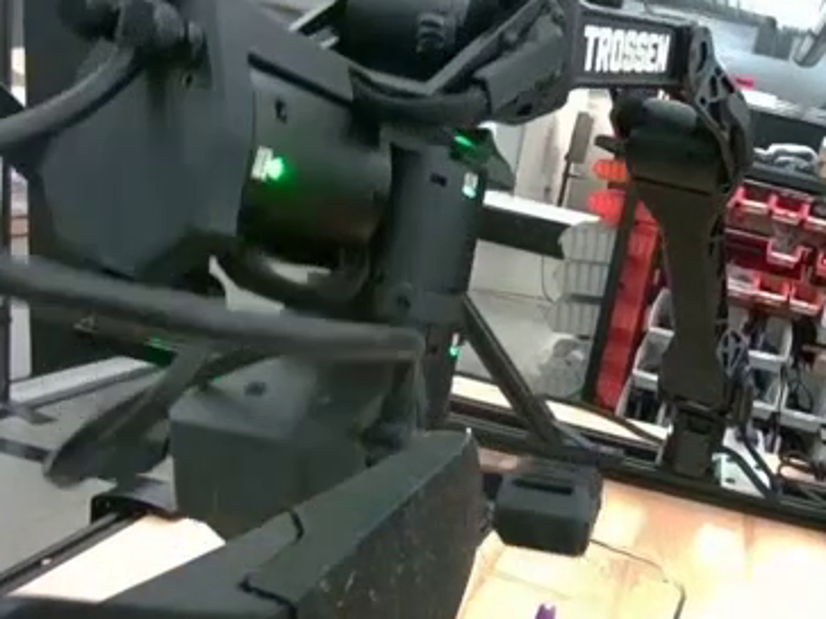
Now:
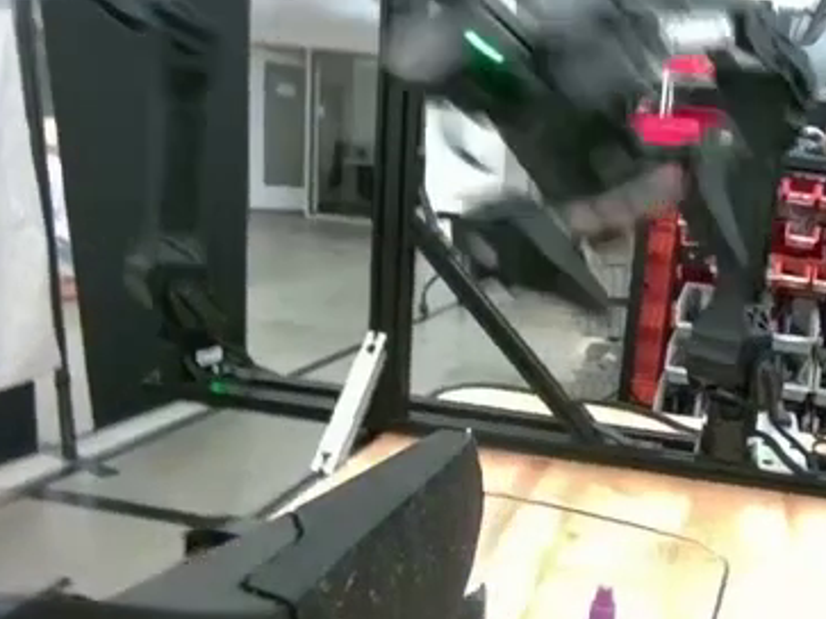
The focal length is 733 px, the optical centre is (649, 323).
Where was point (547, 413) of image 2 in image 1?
[505, 405]
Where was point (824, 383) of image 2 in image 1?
[791, 404]
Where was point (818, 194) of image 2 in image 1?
[803, 214]
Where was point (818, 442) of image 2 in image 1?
[783, 464]
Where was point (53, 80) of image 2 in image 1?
[25, 6]
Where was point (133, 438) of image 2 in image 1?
[70, 387]
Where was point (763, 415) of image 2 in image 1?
[731, 431]
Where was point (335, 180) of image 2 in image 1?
hidden
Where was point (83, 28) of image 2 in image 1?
out of view
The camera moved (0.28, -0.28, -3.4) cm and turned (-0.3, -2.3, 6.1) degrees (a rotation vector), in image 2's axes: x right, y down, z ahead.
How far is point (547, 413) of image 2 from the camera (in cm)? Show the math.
Same point in image 1: (505, 405)
Lens distortion: small
With the camera's turn undone = (505, 405) rotated by (0.3, 2.3, -6.1) degrees = (545, 414)
Parallax in x = 545 - 547 = -2 px, too small to triangulate
Depth ≈ 83.8 cm
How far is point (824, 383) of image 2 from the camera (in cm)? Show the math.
Same point in image 1: (791, 404)
Lens distortion: small
With the camera's turn undone = (791, 404) rotated by (0.3, 2.3, -6.1) degrees = (829, 384)
Parallax in x = 829 - 824 = 5 px, too small to triangulate
Depth ≈ 229.3 cm
